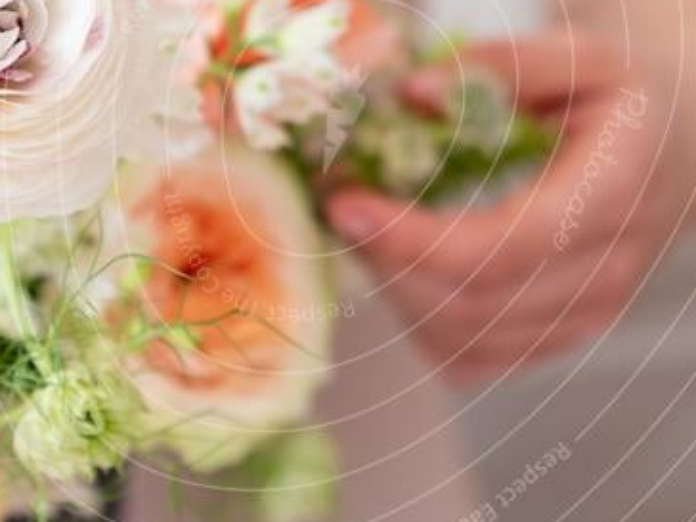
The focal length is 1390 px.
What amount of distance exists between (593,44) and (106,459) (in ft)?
0.50

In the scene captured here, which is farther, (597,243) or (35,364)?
(597,243)

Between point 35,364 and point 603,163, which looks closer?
point 35,364

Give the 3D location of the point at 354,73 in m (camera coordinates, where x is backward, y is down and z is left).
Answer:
(-0.32, -0.04, 0.00)

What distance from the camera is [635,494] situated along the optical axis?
0.38 meters

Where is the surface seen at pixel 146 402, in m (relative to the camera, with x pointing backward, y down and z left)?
(-0.30, 0.03, 0.04)

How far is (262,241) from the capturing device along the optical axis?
32 centimetres

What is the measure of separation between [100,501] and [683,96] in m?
0.17

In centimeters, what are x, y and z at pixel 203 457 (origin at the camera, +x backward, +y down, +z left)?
(-32, 4, 3)

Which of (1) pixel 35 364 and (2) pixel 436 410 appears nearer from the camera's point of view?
(1) pixel 35 364

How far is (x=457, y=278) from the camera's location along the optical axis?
0.35 meters

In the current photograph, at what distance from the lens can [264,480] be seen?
34 cm

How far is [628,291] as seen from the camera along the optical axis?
14.1 inches

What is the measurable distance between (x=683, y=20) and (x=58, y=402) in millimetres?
178

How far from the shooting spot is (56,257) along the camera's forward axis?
0.29 m

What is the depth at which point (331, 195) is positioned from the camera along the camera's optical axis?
0.32 meters

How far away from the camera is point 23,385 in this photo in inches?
11.5

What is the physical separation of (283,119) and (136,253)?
44 millimetres

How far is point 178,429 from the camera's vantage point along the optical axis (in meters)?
0.31

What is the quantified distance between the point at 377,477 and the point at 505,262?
0.06m
